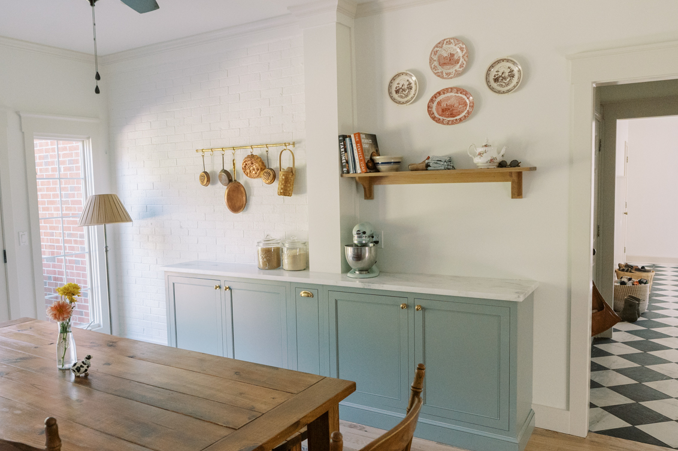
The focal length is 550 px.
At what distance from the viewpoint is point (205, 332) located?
3940 mm

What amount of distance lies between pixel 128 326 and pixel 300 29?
10.1 ft

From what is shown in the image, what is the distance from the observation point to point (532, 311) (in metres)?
3.21

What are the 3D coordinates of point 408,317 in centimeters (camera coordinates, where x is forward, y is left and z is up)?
(317, -39, -53)

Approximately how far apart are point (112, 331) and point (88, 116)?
1.93m

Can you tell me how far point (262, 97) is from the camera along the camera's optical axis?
4.05 m

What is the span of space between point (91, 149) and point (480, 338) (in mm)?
3668

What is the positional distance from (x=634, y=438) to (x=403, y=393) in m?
1.32

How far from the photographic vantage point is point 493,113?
3.32 meters

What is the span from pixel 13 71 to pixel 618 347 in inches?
214

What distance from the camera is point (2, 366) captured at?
2270 millimetres

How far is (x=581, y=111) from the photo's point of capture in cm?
306

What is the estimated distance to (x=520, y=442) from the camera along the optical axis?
299 cm

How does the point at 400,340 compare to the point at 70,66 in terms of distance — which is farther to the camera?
the point at 70,66

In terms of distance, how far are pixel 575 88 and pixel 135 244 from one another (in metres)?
3.69

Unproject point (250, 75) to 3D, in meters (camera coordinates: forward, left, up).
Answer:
(4.09, 0.66, 1.12)

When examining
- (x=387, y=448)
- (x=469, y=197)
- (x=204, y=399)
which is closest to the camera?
(x=387, y=448)

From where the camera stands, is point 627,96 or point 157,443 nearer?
point 157,443

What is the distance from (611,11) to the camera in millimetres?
2978

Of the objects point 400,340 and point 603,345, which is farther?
point 603,345

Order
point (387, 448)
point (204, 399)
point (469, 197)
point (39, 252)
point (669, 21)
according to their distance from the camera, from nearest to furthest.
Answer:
1. point (387, 448)
2. point (204, 399)
3. point (669, 21)
4. point (469, 197)
5. point (39, 252)

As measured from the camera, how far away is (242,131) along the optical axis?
416 cm

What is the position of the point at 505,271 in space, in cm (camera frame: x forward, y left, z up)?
(334, -99, -28)
